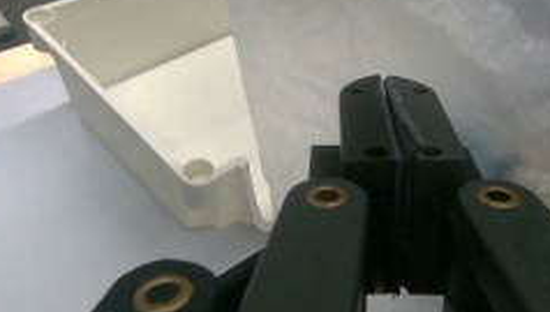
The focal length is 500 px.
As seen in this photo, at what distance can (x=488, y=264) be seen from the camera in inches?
2.46

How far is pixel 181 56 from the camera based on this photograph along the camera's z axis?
0.466 m

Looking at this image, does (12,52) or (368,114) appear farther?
(12,52)

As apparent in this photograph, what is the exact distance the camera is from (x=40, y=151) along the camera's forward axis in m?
0.386

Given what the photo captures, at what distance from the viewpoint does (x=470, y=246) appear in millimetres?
69

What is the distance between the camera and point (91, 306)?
313 millimetres

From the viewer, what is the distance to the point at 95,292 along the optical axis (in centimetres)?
31.9

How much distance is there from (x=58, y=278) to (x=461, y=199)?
0.988ft

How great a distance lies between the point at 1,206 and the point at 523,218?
13.99 inches

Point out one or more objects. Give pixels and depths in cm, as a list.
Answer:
- white tray [146,102]: 42.3 cm

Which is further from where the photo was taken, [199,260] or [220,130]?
[220,130]

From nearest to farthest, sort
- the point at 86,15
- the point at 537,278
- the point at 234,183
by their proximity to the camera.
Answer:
the point at 537,278, the point at 234,183, the point at 86,15

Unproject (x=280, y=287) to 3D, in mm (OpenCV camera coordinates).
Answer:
(1, 15, 60)

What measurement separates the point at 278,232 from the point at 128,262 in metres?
0.282

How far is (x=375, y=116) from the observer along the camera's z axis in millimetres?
99

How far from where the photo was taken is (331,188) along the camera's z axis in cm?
8.0

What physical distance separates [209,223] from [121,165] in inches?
3.42

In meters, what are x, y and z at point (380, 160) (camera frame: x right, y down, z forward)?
(0.018, 0.001, 0.084)
